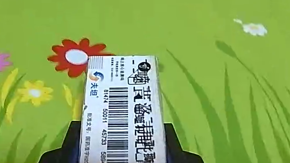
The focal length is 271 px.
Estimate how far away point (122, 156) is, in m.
0.098
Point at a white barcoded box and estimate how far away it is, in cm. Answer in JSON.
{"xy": [120, 134], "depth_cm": 10.4}
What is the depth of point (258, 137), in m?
0.127
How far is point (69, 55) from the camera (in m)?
0.162
